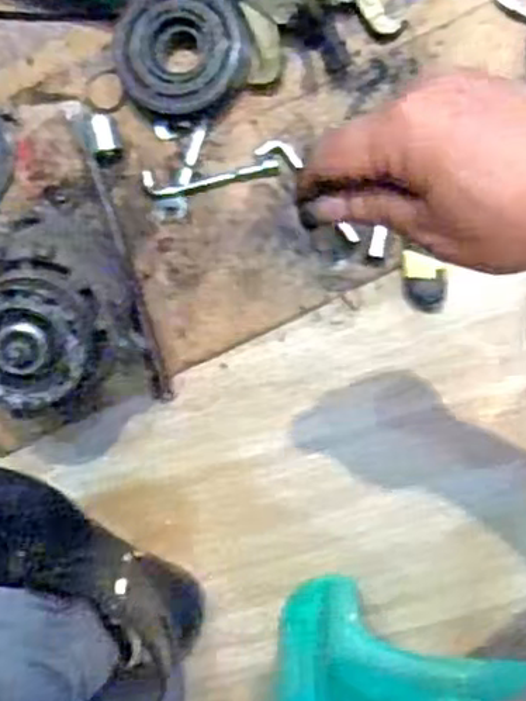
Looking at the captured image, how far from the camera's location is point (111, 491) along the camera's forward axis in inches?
31.31

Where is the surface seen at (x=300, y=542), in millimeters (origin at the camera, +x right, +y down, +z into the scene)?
(33, 168, 778)

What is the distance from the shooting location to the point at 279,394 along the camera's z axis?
774 millimetres

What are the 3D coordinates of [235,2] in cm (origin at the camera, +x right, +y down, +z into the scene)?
(-2.3, -29.5, 73.3)

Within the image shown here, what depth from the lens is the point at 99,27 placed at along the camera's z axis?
2.607 feet

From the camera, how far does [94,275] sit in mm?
640

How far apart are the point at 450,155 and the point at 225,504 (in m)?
0.528

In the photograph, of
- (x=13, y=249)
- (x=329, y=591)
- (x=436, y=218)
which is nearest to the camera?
(x=436, y=218)

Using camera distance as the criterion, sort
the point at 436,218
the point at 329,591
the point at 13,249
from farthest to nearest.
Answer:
the point at 329,591
the point at 13,249
the point at 436,218

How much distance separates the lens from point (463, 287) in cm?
73.2

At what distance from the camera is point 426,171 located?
1.036 feet

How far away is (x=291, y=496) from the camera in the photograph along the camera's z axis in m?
0.777

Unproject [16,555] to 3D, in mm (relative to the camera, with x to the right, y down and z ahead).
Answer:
(-194, 161, 713)

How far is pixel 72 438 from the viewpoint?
807 millimetres

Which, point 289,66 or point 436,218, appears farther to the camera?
point 289,66

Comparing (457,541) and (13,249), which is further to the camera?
(457,541)

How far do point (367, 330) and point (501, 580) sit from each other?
0.239 metres

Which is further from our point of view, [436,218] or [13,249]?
[13,249]

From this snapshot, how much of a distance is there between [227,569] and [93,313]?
277mm

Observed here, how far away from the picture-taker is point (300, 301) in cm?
76.2

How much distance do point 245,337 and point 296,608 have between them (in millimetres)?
230

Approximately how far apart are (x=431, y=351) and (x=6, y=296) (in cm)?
35.2

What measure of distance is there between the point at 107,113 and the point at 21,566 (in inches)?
15.15
